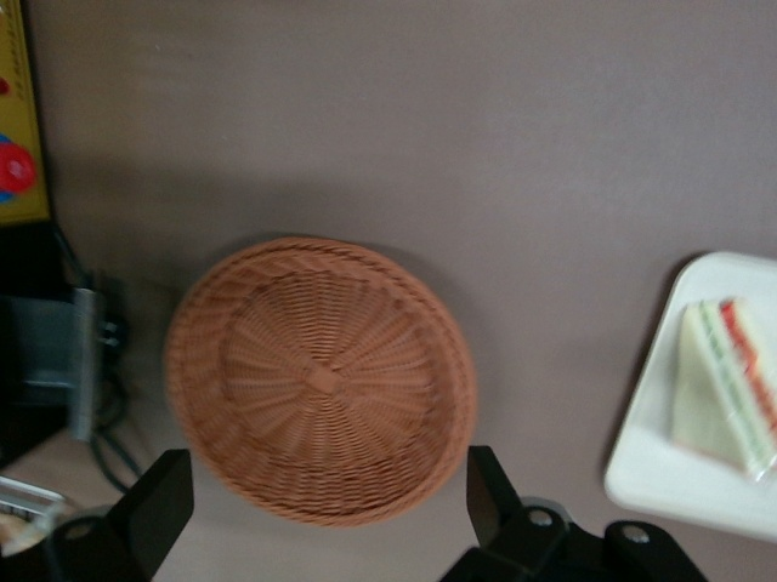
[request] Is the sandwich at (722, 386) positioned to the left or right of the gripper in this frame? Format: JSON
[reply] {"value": "right"}
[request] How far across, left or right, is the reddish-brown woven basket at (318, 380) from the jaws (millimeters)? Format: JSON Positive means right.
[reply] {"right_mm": -60}
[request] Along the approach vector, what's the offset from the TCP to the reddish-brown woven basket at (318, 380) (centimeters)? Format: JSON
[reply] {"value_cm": 30.4}
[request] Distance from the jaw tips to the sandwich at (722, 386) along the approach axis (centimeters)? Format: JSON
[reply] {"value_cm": 23.1}
